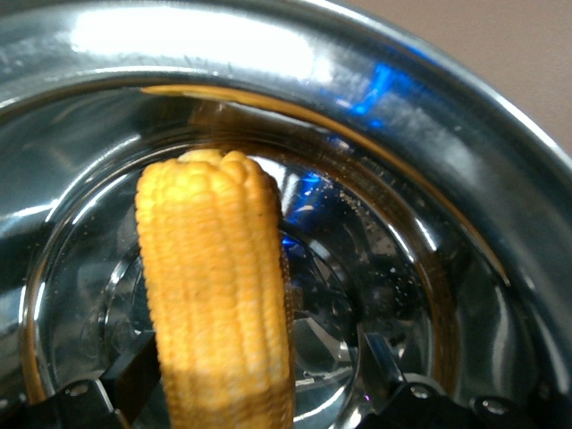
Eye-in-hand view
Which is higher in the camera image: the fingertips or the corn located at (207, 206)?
The corn located at (207, 206) is higher in the camera image.
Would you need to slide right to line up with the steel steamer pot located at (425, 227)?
yes
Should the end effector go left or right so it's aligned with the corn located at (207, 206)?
My answer: left.
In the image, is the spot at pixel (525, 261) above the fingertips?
Yes.
